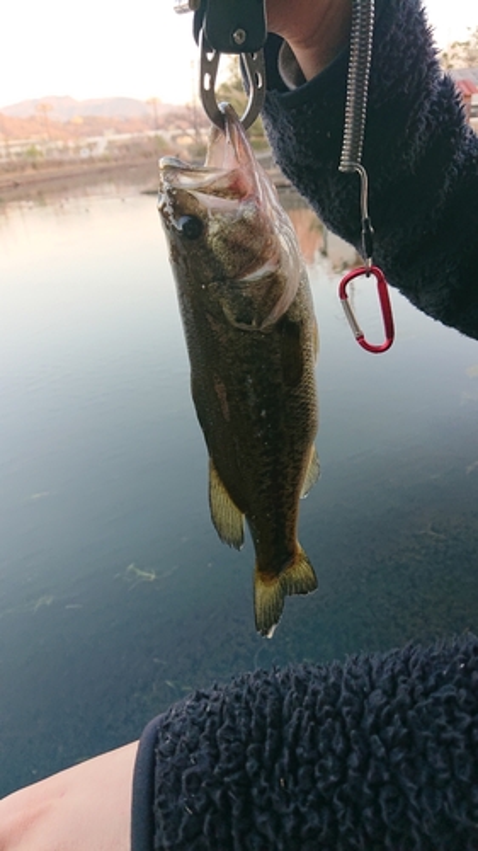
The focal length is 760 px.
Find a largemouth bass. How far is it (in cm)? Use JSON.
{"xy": [245, 356], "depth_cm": 42.7}
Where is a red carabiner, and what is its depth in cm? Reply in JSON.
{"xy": [381, 303], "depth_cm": 43.6}
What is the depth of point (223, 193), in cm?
41.4
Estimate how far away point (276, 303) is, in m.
0.421
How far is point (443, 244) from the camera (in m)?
0.532
